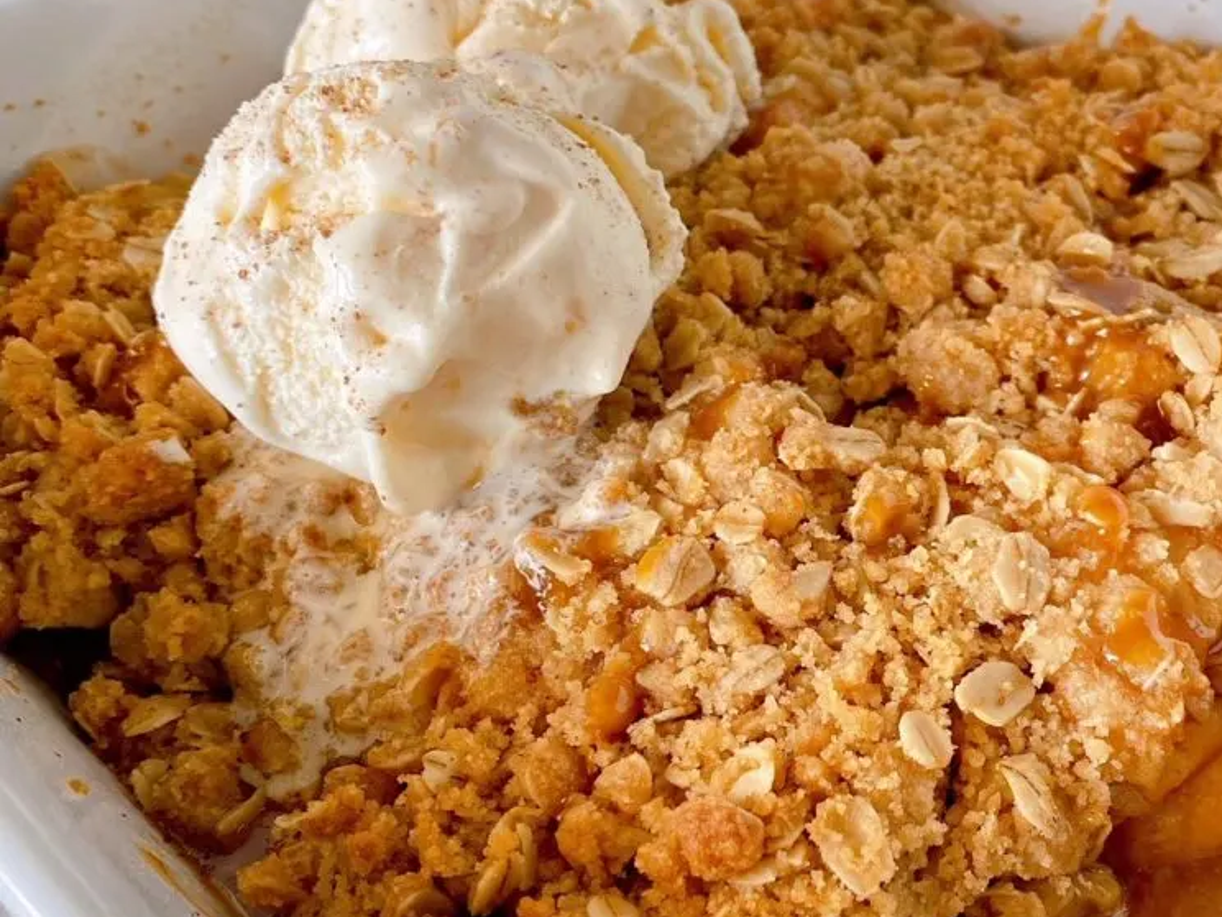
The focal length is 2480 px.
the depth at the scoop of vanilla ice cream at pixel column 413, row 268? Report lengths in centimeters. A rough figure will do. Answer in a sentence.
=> From where the picture was taken, the scoop of vanilla ice cream at pixel column 413, row 268 is about 25 cm away.
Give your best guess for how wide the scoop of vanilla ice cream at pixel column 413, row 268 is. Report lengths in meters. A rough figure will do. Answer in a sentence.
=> A gripper closing on the scoop of vanilla ice cream at pixel column 413, row 268 needs an opening of about 0.06 m.
